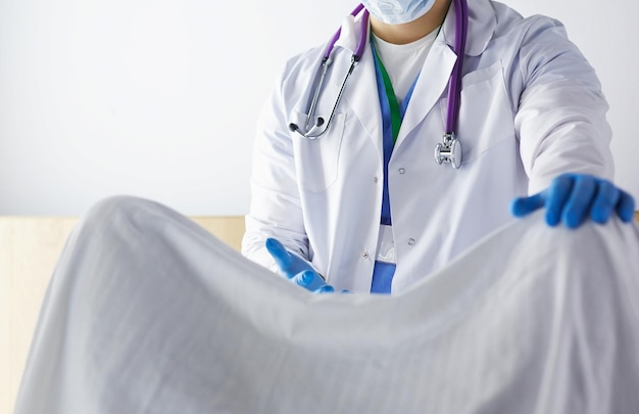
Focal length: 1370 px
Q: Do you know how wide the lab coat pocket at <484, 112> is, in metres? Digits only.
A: 0.10
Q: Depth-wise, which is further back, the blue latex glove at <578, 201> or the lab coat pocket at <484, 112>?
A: lab coat pocket
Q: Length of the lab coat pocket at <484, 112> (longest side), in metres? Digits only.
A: 0.15
